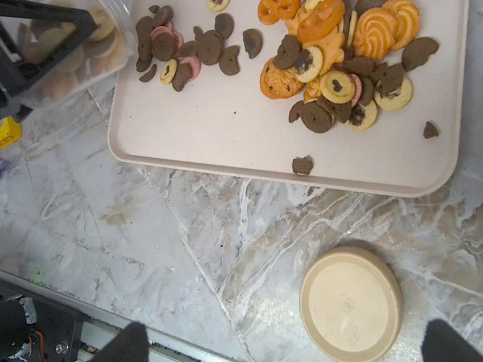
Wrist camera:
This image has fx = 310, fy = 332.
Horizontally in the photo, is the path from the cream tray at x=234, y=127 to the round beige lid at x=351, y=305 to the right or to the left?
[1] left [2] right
2
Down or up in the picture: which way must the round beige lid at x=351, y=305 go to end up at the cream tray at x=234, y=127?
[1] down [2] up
2
